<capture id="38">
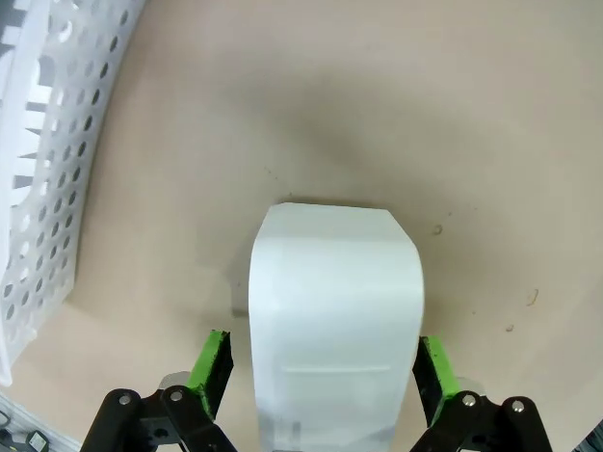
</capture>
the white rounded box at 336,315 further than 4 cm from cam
Yes.
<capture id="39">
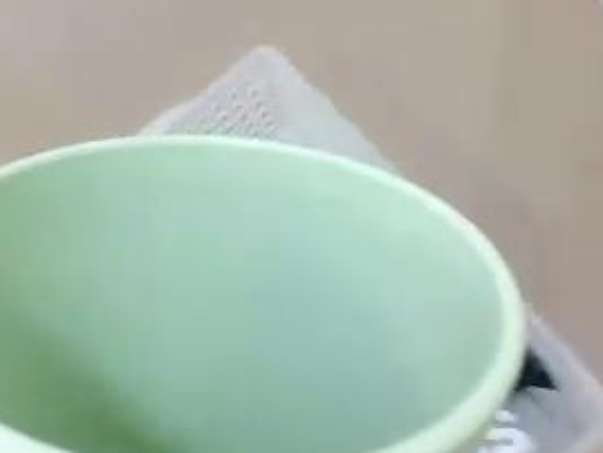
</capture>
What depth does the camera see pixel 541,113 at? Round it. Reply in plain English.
Approximately 47 cm.
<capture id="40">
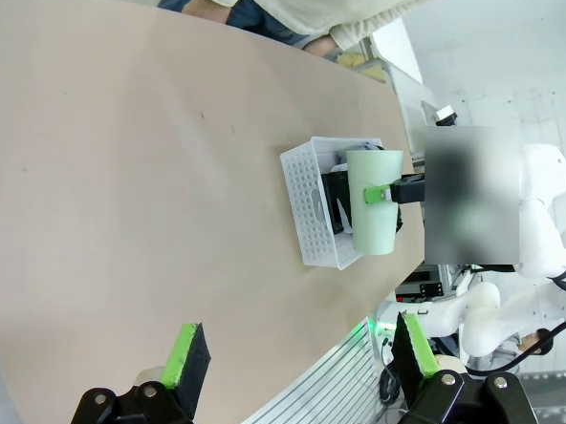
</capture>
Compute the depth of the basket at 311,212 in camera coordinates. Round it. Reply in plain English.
Maybe 55 cm.
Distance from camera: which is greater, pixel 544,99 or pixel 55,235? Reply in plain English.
That's pixel 544,99.
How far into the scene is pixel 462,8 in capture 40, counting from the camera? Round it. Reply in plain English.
Depth: 215 cm.
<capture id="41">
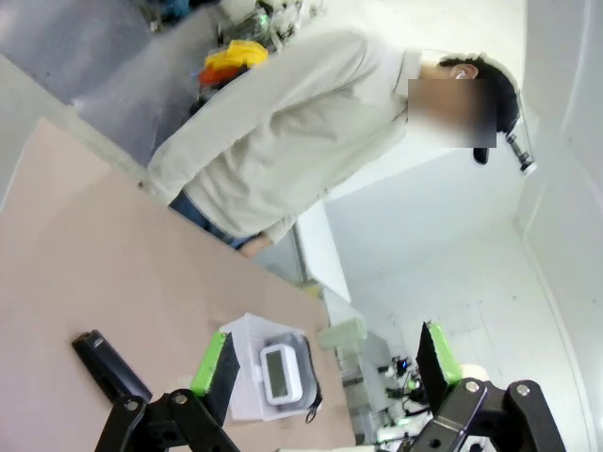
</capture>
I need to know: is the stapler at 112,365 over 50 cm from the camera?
No.
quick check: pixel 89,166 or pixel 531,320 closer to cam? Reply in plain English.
It's pixel 89,166.
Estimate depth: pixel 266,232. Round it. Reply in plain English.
94 cm from the camera.
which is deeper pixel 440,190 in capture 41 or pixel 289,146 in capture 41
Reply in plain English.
Probably pixel 440,190 in capture 41.
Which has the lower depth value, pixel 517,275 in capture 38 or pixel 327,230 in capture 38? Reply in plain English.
Pixel 327,230 in capture 38.
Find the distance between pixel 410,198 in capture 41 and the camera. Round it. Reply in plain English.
Close to 272 cm.
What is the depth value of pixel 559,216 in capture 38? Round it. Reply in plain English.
That's 13 cm.
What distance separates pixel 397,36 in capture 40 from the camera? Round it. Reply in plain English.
I'd say 137 cm.
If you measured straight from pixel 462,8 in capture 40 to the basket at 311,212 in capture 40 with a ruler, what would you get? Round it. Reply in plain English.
Approximately 267 cm.
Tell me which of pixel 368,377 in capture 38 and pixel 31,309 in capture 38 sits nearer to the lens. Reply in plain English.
I'd say pixel 368,377 in capture 38.
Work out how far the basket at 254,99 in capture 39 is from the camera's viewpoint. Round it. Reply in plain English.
53 cm from the camera.
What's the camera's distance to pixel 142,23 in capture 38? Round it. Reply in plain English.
Estimated at 12 cm.
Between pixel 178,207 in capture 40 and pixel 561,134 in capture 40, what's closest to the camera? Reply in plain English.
Pixel 178,207 in capture 40 is closest.
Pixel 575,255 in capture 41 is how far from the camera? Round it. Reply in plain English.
Roughly 224 cm from the viewpoint.
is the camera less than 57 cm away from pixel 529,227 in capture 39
Yes.
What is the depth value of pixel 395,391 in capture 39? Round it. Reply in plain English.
Estimated at 12 cm.
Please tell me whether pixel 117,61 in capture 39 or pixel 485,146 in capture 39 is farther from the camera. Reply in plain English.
That's pixel 117,61 in capture 39.
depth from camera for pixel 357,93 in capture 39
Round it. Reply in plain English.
Estimated at 51 cm.
